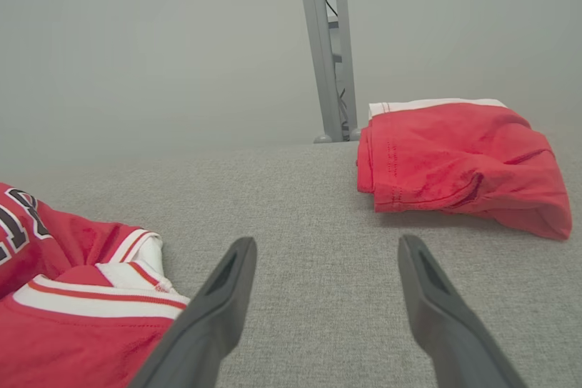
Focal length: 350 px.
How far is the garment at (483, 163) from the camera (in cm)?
24.0
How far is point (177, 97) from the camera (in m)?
0.673
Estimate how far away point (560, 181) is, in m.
0.213
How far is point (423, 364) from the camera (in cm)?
17.4
